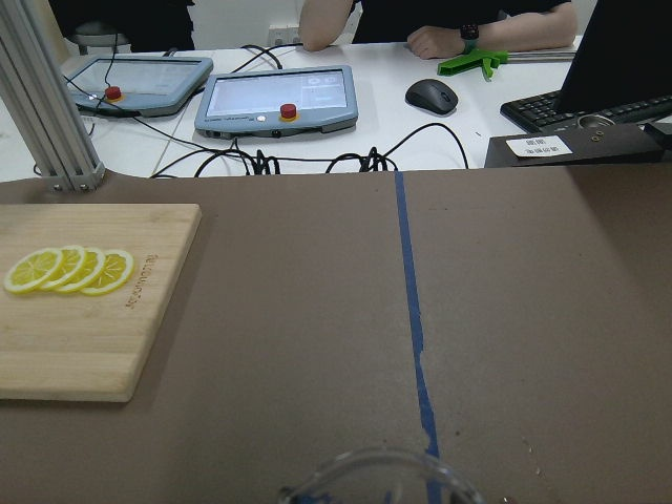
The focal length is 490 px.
How far does the camera sit from the spot at (610, 84) (inches)? 24.0
how much further is the spot at (189, 39) than the spot at (86, 201) from the cam
Answer in inches. 29.8
So how far away from us is the spot at (438, 117) in this picture (inches)? 35.7
